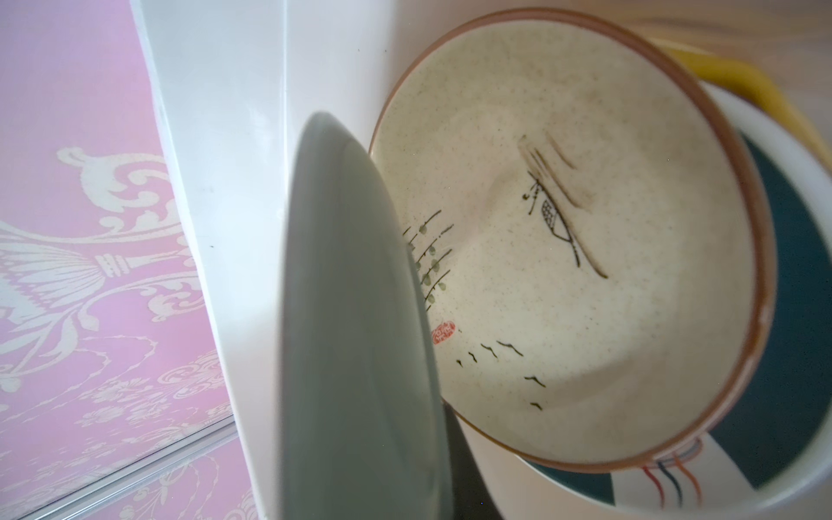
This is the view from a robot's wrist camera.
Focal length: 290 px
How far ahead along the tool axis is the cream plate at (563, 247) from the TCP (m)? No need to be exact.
Approximately 0.05 m.

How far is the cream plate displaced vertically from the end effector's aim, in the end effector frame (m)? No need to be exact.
Up by 0.03 m.

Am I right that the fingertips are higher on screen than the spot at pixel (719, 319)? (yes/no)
No.

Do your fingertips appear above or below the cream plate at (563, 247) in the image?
Below.

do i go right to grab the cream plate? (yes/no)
Yes.

